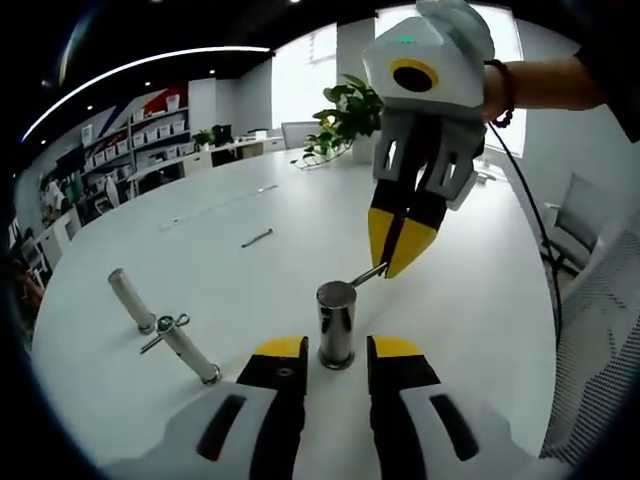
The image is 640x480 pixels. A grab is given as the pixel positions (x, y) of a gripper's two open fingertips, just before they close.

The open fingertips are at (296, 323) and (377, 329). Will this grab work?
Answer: Yes

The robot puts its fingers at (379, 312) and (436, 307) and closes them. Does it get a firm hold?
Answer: No

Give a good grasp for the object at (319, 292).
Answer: [[301, 327], [371, 329]]

